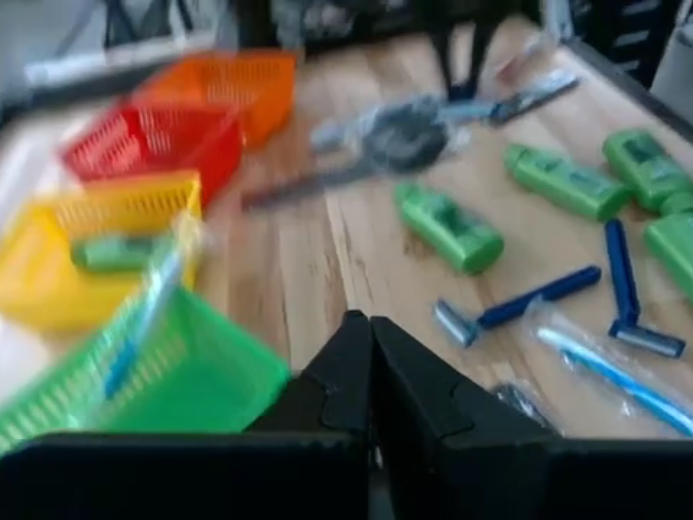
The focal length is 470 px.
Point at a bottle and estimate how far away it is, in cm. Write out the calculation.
Location: (573, 185)
Opposite edges: (506, 152), (619, 209)
Size in the image = √((619 - 506)² + (209 - 152)²) = 127 px
Actual size ≈ 9.9 cm
Depth = focal length · actual size / size in the image = 470 · 9.9 / 127 = 36.6 cm
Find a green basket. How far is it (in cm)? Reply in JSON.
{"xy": [204, 383], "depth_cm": 30.7}
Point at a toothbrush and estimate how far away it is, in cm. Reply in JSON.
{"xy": [576, 353], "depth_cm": 27.5}
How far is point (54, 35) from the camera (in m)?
3.747
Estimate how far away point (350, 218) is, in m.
0.406
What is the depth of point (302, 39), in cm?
65.7
